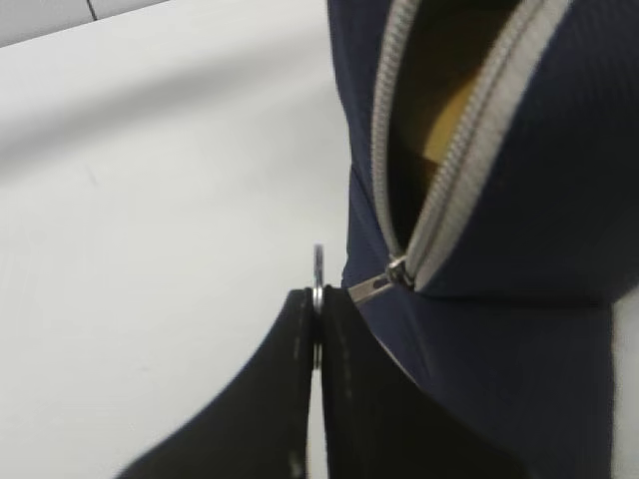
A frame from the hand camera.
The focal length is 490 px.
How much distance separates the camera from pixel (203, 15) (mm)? 577 mm.
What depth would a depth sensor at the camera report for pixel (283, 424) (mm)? 67 mm.
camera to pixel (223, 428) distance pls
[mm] 66 mm.
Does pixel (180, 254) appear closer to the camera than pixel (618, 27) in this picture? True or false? False.
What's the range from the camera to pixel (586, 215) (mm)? 87 mm.
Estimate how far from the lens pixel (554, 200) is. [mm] 86 mm.
